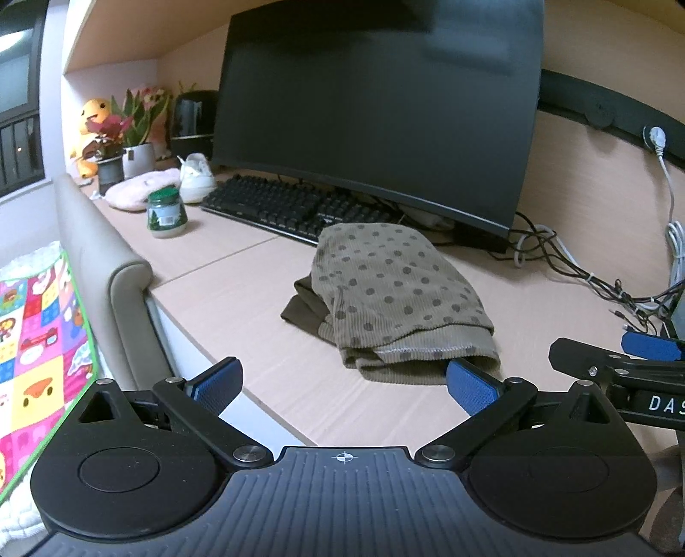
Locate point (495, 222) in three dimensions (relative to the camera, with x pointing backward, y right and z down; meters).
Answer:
(-0.418, 0.218, -0.092)

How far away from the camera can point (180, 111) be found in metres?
0.844

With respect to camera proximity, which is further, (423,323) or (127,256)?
(127,256)

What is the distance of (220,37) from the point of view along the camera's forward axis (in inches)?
34.08

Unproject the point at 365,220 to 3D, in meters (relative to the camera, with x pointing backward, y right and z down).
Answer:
(-0.538, 0.041, -0.111)

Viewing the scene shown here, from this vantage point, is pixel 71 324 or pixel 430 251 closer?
pixel 430 251

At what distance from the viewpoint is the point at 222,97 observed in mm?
655

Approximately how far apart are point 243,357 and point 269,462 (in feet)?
0.895

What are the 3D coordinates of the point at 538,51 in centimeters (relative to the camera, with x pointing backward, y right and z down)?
(-28.8, 26.7, -32.0)

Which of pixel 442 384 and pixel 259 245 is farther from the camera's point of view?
pixel 259 245

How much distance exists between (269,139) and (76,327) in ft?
2.242

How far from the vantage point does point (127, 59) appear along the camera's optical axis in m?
0.995

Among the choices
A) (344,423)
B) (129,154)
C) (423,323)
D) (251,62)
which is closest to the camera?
(344,423)

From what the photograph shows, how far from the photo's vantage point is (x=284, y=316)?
0.362 m

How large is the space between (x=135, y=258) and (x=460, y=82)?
0.522 m

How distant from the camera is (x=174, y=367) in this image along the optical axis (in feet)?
1.438

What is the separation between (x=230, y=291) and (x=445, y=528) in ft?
1.346

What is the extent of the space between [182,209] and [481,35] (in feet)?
1.940

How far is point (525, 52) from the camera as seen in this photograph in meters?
0.300

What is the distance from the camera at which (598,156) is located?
1.375ft

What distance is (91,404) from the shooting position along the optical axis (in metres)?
0.069

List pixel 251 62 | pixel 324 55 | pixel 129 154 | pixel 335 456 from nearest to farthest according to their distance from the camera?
pixel 335 456 → pixel 324 55 → pixel 251 62 → pixel 129 154

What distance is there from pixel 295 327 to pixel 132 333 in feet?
0.837
